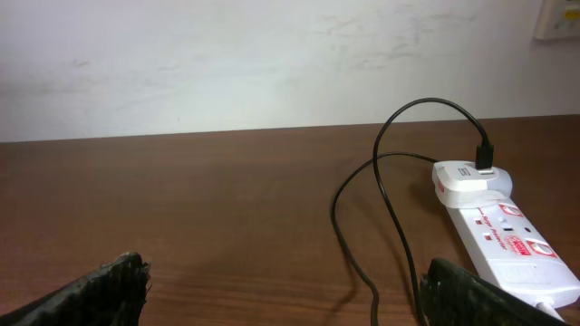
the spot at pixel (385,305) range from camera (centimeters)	26.2
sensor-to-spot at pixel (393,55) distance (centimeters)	55.1
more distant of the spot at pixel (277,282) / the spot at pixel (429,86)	spot at pixel (429,86)
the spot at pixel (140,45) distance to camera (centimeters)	59.8
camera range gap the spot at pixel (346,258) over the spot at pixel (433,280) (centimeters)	22.4
